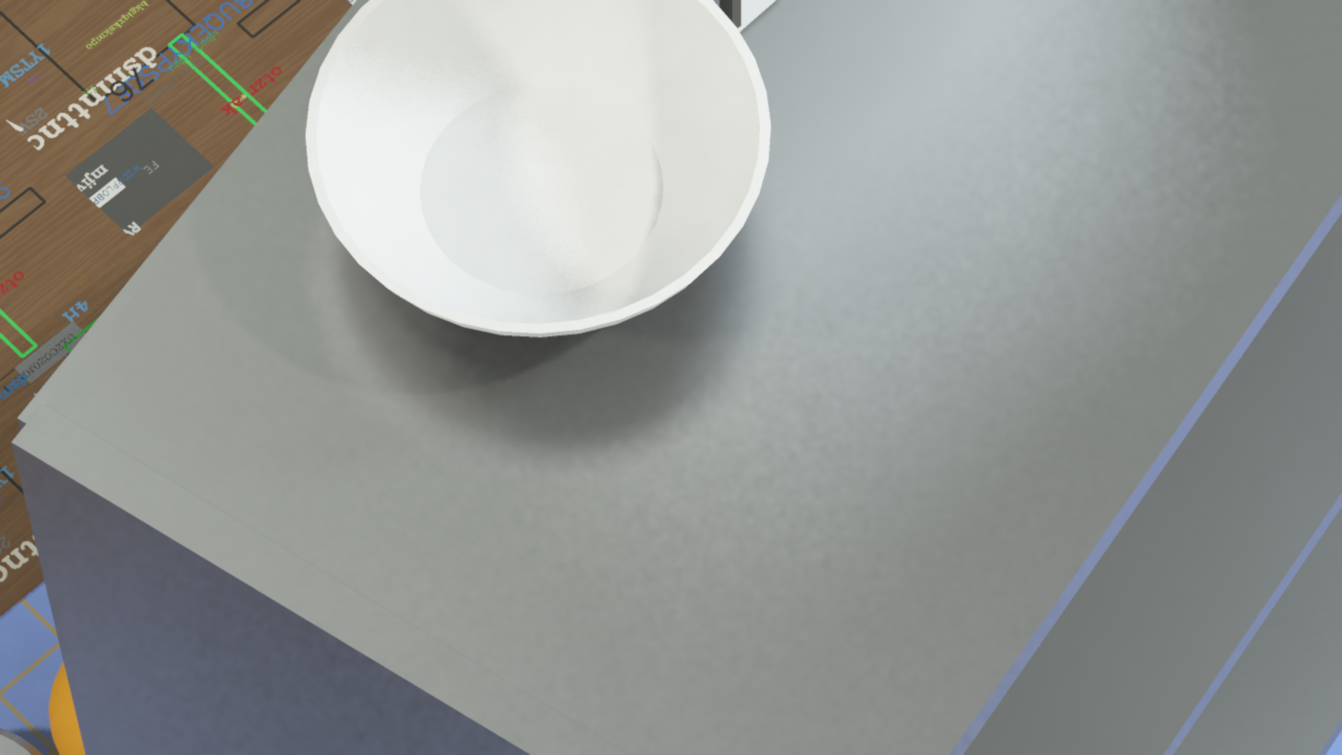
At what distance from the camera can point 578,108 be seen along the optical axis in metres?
1.650

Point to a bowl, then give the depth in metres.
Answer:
(538, 154), 1.642 metres

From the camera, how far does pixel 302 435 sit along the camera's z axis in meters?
1.603

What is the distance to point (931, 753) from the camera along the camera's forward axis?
5.095 feet

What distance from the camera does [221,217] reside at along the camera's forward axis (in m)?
1.638

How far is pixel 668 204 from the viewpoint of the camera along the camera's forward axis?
5.355 feet

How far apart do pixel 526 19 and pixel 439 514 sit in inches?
6.22

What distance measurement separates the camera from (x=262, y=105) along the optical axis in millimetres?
3032

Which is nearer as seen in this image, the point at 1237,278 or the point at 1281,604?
the point at 1237,278

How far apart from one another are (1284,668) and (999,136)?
1.851 feet

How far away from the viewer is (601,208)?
1.633 metres

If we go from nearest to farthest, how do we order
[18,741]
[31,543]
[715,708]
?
[715,708]
[18,741]
[31,543]

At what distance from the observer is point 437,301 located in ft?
5.248

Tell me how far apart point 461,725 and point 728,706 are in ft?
0.246

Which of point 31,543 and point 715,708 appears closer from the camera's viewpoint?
point 715,708

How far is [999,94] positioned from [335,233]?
0.206m

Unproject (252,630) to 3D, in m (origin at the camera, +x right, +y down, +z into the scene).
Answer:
(-0.120, 0.072, 1.607)

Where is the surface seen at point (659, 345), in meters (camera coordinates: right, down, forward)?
(-0.003, -0.009, 1.616)
